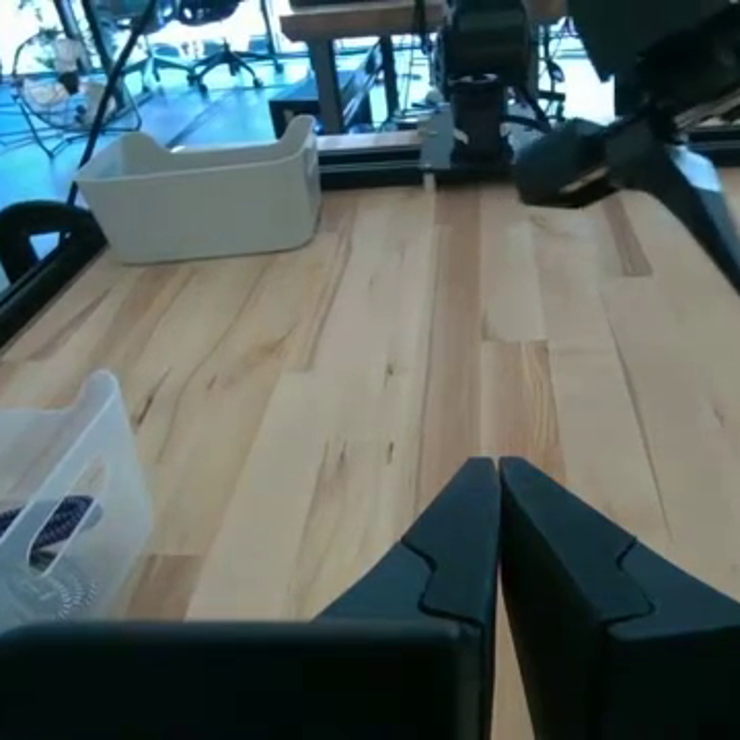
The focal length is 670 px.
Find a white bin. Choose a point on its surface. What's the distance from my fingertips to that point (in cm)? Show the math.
Where the fingertips would meet: at (500, 493), depth ~ 11.0 cm
White bin: at (190, 204), depth ~ 55.9 cm
Forward = object depth - fingertip depth = 55.9 - 11.0 = 44.9 cm
Right of the fingertips ~ -21.9 cm
Down from the fingertips ~ -16.5 cm
Total distance = sqrt(forward**2 + right**2 + down**2) = sqrt(44.9**2 + (-21.9)**2 + (-16.5)**2) = 52.6 cm
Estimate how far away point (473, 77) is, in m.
0.641
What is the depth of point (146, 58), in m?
3.711
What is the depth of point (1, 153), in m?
3.673
